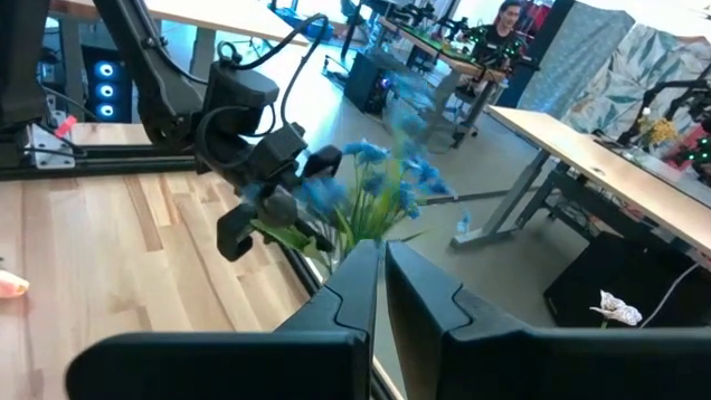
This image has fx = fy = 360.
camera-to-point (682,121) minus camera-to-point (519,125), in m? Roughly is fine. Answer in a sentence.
Measured from the camera, point (682,121) sits behind point (519,125) by 0.42 m.
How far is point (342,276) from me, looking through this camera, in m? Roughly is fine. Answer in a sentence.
Relative to the camera, point (342,276) sits at a depth of 0.08 m.
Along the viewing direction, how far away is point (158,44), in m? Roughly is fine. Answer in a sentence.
Along the camera's viewing axis, point (158,44) is 0.41 m out.
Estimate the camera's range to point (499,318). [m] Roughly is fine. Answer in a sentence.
Looking through the camera, point (499,318) is about 0.06 m away.
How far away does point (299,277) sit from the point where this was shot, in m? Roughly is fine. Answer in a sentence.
The scene depth at point (299,277) is 0.61 m.
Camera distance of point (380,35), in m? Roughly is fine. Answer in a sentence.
In camera coordinates, point (380,35) has a depth of 3.68 m.
